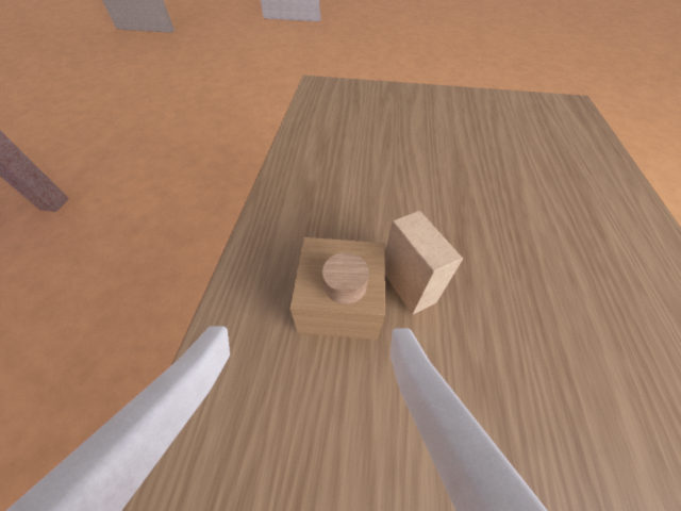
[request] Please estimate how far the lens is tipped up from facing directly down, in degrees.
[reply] 35°
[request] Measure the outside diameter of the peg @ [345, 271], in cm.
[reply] 4 cm
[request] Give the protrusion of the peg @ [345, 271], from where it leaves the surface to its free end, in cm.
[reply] 2 cm
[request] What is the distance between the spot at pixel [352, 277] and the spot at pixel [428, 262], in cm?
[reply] 6 cm
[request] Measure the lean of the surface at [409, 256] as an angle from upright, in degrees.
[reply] 0°
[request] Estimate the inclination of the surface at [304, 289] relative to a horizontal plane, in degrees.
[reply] 0°
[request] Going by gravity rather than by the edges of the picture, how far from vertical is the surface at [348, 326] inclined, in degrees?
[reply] 0°
